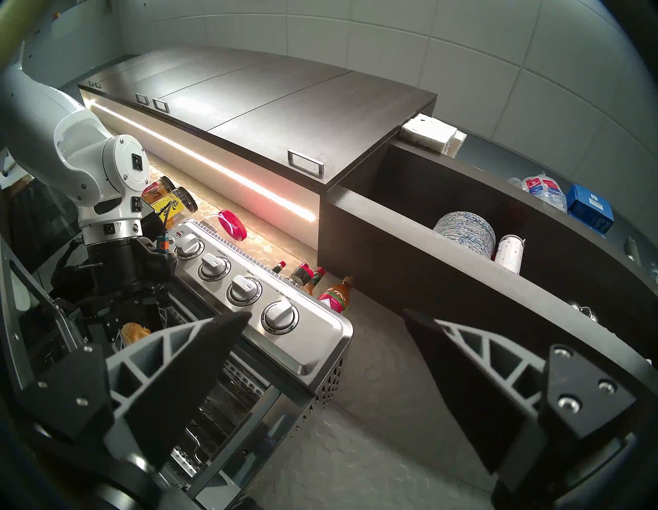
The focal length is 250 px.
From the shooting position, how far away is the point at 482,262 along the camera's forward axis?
523 millimetres

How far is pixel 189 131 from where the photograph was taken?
0.791 meters

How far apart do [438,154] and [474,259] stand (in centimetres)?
43.3

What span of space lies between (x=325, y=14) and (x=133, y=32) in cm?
376.7

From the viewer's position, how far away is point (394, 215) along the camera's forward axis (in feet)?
1.981

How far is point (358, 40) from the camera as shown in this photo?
5.376 feet

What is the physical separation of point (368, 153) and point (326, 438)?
0.752 m

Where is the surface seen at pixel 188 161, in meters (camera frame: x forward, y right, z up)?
(1.052, -0.610, 0.391)

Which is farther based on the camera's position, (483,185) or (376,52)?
(376,52)

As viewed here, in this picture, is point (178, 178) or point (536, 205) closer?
point (536, 205)

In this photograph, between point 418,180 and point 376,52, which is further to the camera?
point 376,52

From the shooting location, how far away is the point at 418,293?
24.82 inches

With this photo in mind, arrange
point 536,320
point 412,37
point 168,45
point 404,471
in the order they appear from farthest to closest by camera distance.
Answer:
point 168,45
point 412,37
point 404,471
point 536,320

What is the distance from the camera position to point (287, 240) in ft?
3.053

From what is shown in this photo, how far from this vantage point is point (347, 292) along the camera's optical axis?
0.617m

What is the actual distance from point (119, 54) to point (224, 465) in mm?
5740

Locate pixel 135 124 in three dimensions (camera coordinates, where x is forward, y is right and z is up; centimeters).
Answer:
(113.9, -99.4, 65.8)

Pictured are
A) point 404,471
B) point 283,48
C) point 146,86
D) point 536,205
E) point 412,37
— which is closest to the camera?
point 404,471

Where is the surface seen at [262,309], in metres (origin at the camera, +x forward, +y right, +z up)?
(0.345, -0.088, -0.084)

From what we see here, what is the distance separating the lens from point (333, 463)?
50.7 cm

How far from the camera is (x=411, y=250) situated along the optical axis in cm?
55.6

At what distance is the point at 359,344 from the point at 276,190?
1.687 ft

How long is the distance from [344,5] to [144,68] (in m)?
1.427
